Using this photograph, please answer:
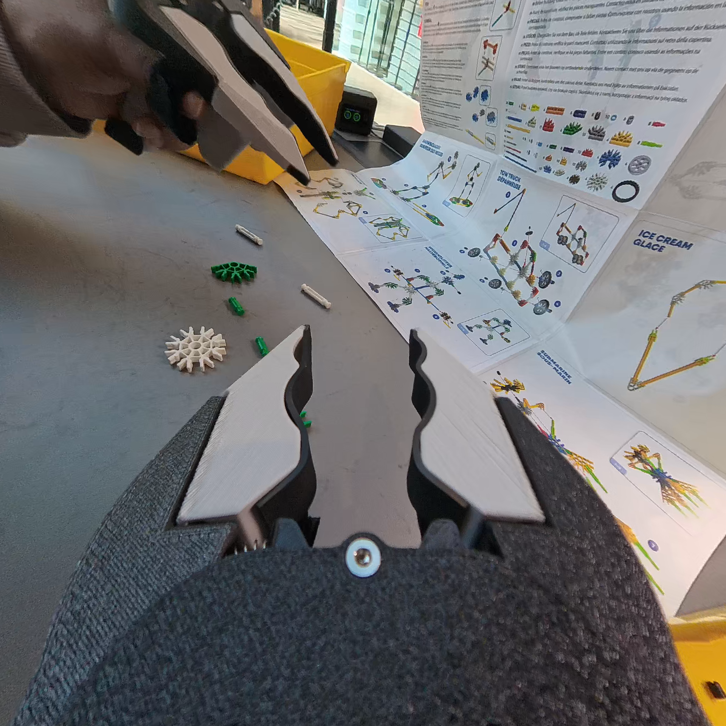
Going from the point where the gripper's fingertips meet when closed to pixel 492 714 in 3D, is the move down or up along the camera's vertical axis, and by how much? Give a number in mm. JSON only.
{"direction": "down", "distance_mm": 57}

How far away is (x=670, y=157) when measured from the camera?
223 millimetres

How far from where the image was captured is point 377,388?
0.235m

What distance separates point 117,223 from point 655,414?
50.4 cm

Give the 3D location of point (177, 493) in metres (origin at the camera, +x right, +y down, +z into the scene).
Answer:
(-0.040, 0.028, 0.066)

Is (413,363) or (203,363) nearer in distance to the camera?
(413,363)

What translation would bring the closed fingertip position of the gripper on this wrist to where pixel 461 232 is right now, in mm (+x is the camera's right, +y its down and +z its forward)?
(133, -162, 259)

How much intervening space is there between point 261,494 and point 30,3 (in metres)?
0.303

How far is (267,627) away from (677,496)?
0.319 meters

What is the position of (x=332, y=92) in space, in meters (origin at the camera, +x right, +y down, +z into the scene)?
(-0.047, -0.413, 0.464)

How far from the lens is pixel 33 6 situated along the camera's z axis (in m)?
0.172

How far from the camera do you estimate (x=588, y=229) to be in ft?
0.935

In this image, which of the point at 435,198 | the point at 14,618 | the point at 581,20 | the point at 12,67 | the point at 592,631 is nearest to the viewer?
the point at 592,631

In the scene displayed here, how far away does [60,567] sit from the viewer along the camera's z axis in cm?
13.5

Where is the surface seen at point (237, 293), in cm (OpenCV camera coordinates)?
(-10.8, -5.9, 26.2)

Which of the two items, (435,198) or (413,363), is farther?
(435,198)

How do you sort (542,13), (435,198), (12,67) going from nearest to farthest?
1. (12,67)
2. (542,13)
3. (435,198)

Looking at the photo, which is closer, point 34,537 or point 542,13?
point 34,537

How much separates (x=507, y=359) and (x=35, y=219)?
0.433 metres

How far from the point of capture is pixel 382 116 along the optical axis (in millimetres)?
3370

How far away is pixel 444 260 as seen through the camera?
376mm

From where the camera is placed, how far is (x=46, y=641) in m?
0.121

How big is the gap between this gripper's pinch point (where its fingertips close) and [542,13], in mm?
352

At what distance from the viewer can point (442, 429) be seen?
82 mm

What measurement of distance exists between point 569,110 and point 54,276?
1.471 feet

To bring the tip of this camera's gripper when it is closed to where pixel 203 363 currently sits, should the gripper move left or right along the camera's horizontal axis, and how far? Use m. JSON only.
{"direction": "left", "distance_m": 0.110}

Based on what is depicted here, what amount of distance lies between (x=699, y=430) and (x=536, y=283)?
0.618ft
